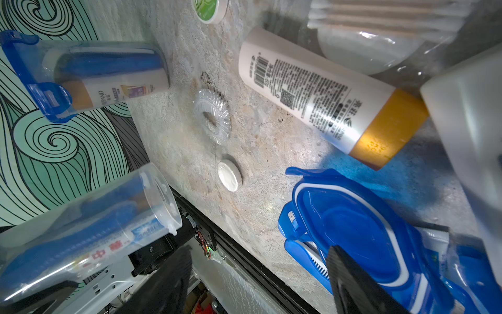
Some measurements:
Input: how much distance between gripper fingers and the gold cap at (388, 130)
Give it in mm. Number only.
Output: 91
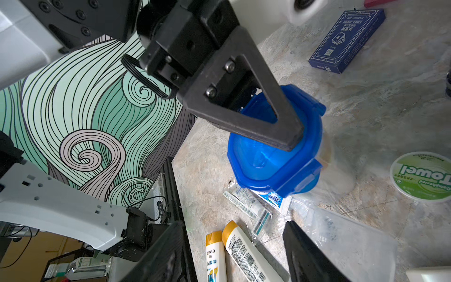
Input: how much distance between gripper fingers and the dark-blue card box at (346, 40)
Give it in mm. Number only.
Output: 313
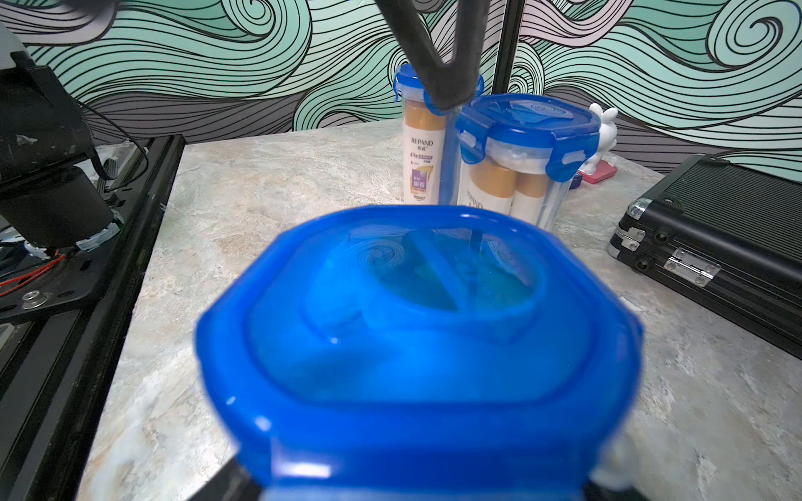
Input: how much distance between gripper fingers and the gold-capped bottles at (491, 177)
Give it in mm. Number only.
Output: 148
